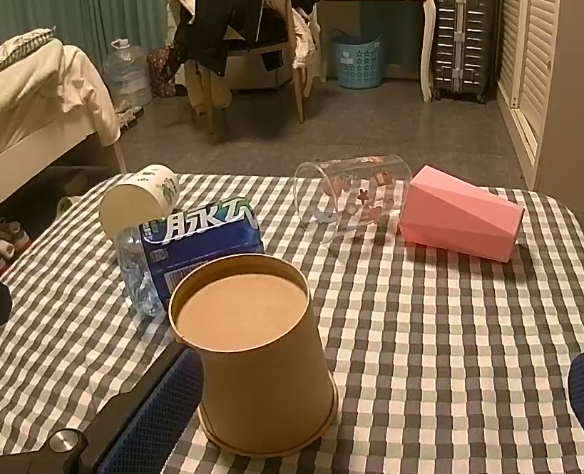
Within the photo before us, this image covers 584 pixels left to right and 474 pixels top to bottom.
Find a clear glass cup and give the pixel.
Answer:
(353, 192)

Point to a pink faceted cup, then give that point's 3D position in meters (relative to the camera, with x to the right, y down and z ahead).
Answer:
(459, 221), at (0.134, -0.012, 0.336)

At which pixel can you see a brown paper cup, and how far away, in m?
(260,356), 0.194 m

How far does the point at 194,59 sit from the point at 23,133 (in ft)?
2.900

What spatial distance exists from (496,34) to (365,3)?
0.833 meters

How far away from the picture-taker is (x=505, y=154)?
1.669 meters

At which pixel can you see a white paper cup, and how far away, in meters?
[138,196], 0.391 meters

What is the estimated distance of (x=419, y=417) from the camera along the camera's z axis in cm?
24.0

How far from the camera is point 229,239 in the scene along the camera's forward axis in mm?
324

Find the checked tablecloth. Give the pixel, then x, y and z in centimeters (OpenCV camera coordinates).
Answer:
[459,385], at (10.2, 9.6, 25.3)

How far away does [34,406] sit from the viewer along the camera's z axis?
0.268 meters

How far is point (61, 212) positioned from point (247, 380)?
165.3 centimetres

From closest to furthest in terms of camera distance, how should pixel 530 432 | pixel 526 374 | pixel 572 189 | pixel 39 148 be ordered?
pixel 530 432 → pixel 526 374 → pixel 572 189 → pixel 39 148

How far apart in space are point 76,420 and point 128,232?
14.6 centimetres

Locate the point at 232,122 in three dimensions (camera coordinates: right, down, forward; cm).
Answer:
(-32.4, -58.8, 224.8)

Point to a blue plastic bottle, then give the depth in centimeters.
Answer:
(189, 242), 31.6 centimeters

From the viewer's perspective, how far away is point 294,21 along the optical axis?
184.4 centimetres

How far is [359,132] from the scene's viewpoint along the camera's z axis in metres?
1.975

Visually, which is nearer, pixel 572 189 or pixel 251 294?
pixel 251 294

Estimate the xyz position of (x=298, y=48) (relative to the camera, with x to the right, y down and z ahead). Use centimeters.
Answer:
(0.2, -85.8, 189.8)

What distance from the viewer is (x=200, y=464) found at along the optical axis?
0.231m

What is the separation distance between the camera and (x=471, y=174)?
1.545m

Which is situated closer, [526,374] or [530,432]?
[530,432]
